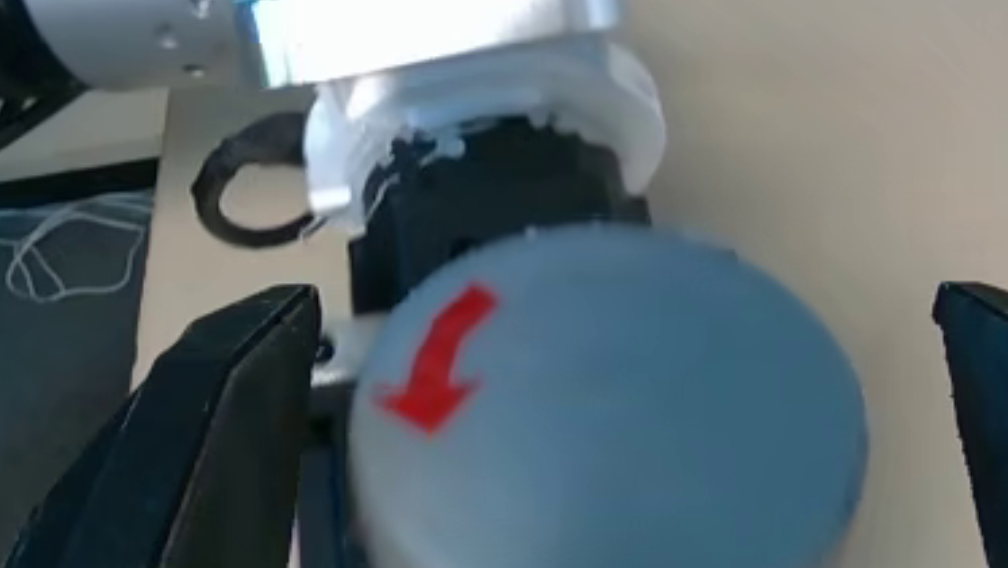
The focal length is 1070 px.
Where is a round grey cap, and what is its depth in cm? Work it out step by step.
Location: (606, 420)
Edges: (352, 476), (863, 431)
Size in pixels = √((863 − 352)² + (476 − 431)²) = 513 px
True size ≈ 5.0 cm
Depth = focal length × true size / size in pixels = 1070 × 5.0 / 513 = 10.4 cm
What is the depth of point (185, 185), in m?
0.37
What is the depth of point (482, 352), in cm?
11.3
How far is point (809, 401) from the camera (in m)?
0.10
